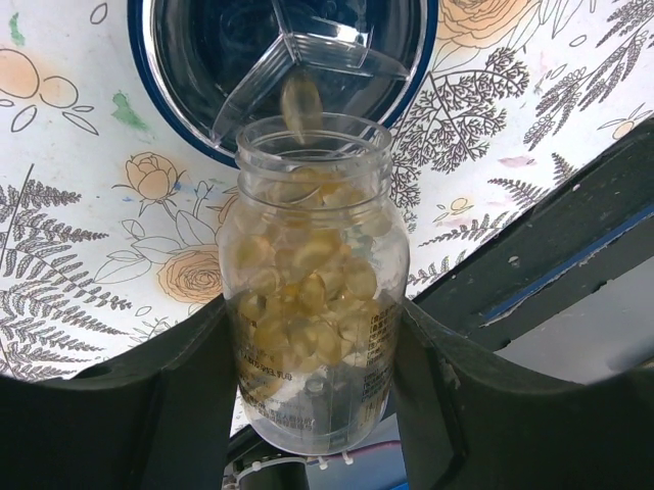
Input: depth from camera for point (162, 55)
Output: I'd estimate 92 millimetres.
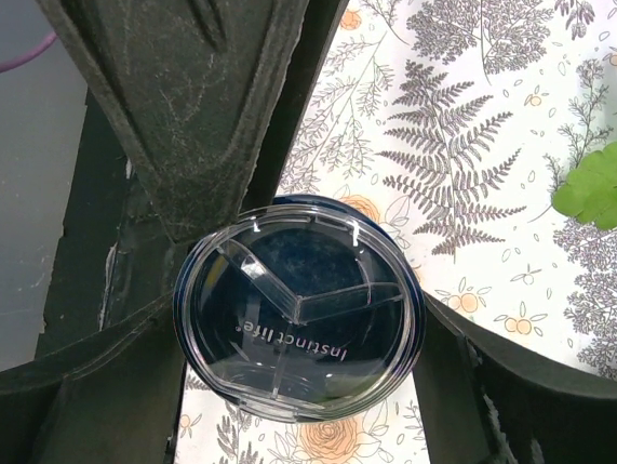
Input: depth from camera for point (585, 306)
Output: I'd estimate 271 millimetres.
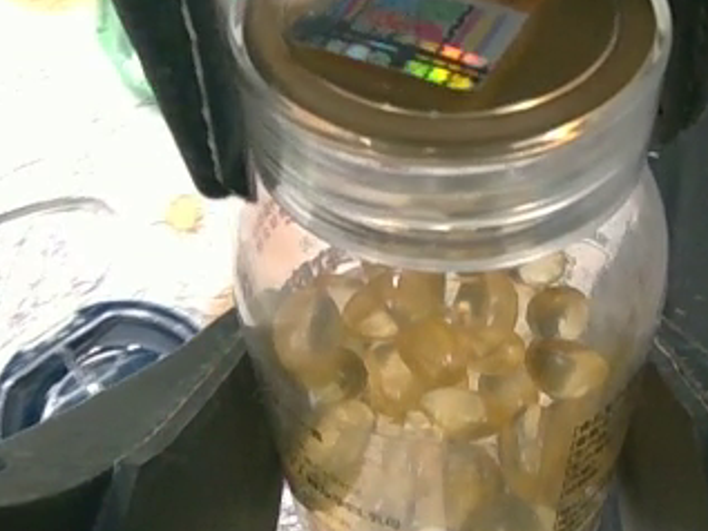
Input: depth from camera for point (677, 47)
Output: I'd estimate 79 millimetres.
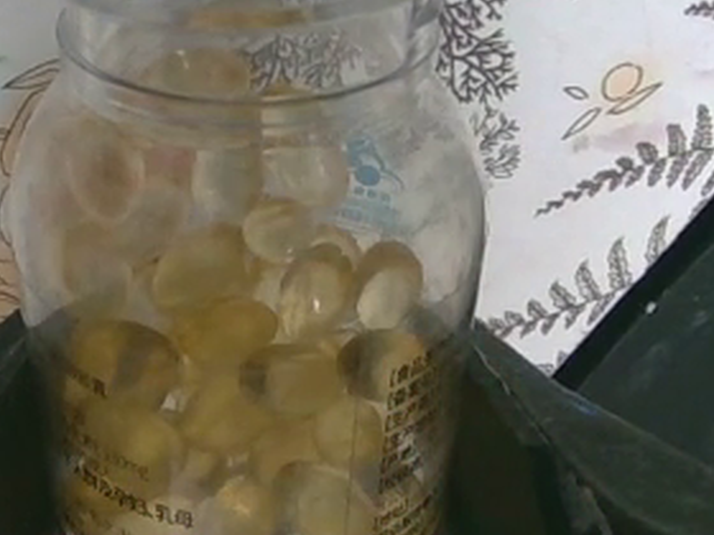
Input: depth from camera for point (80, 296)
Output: I'd estimate 96 millimetres.
